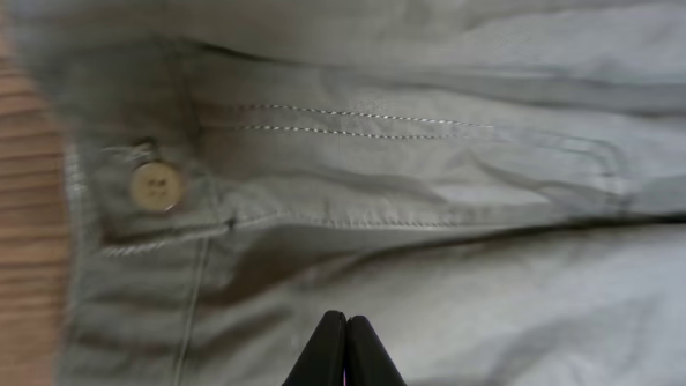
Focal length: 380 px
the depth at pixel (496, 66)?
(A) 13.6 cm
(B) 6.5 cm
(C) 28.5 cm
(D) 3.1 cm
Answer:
(A)
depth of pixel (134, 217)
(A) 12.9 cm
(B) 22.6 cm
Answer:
(A)
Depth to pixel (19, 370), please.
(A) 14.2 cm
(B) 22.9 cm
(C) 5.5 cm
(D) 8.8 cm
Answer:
(A)
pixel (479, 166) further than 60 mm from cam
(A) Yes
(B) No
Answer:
(A)
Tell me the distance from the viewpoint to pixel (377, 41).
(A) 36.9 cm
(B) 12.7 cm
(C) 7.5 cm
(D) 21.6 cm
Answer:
(B)
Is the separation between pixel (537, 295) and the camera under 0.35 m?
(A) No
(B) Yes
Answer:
(B)
